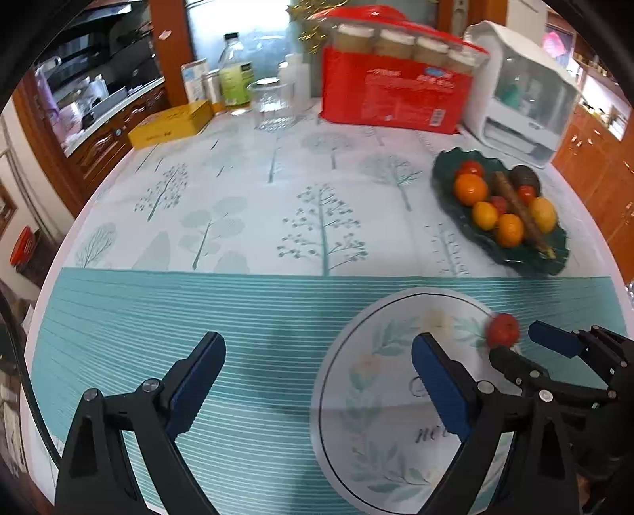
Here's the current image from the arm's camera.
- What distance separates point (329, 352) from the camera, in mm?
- 176 mm
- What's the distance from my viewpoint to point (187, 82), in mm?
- 396 mm
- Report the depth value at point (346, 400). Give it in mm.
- 155 mm
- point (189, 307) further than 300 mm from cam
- No
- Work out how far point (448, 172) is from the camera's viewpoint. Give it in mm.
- 276 mm
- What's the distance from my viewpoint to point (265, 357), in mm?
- 173 mm
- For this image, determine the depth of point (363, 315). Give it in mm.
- 192 mm
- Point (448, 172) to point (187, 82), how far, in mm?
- 596 mm
